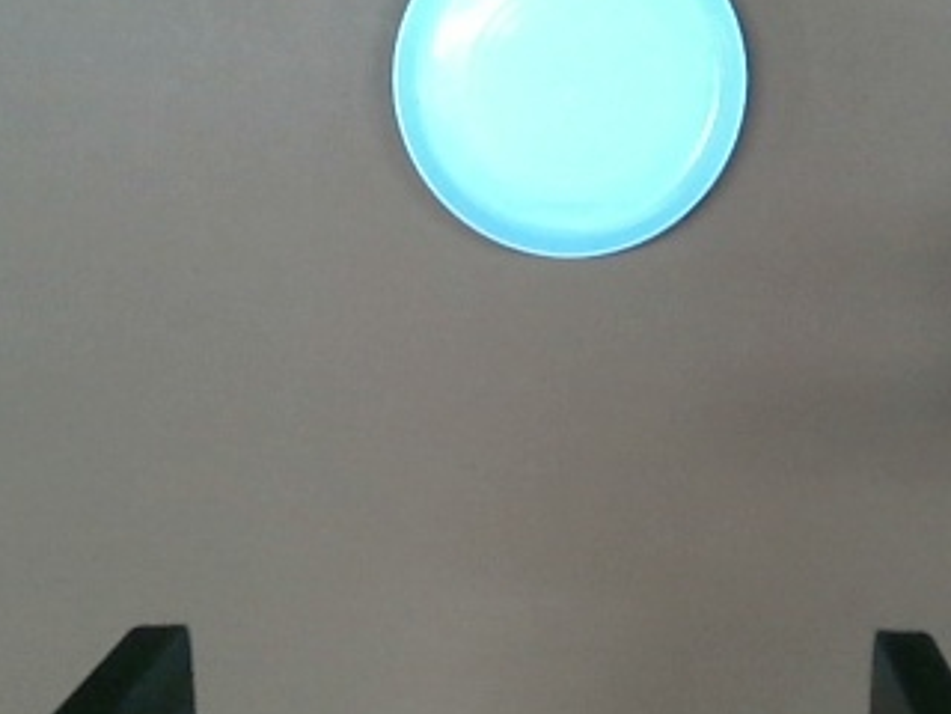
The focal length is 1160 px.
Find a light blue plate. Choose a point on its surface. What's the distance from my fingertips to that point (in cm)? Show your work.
Where the fingertips would meet: pixel (531, 695), depth ≈ 16.4 cm
Light blue plate: pixel (572, 52), depth ≈ 61.4 cm
Ahead = object depth − fingertip depth = 61.4 − 16.4 = 45.0 cm
Right of the fingertips ≈ -0.7 cm
Down from the fingertips ≈ -17.3 cm
Straight-line distance = √(ahead² + right² + down²) = √(45.0² + (-0.7)² + (-17.3)²) = 48.2 cm
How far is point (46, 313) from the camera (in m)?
0.648
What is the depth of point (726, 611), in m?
0.664
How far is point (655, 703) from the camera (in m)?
0.673
